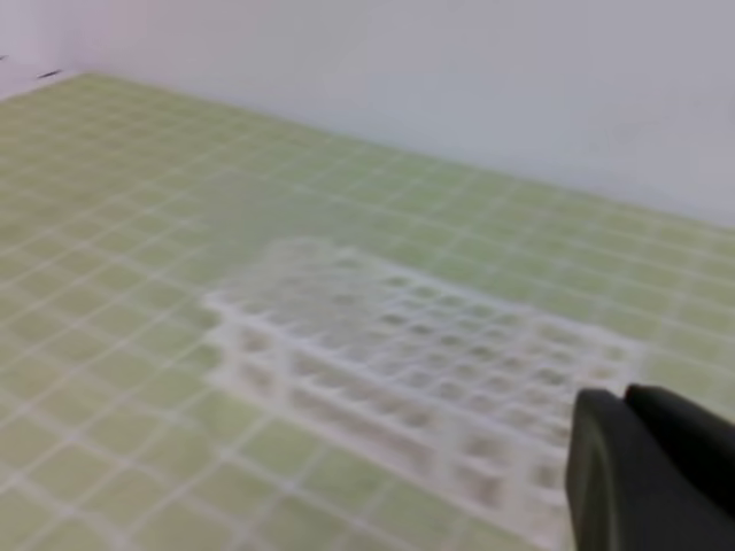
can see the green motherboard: No
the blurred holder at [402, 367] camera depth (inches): 19
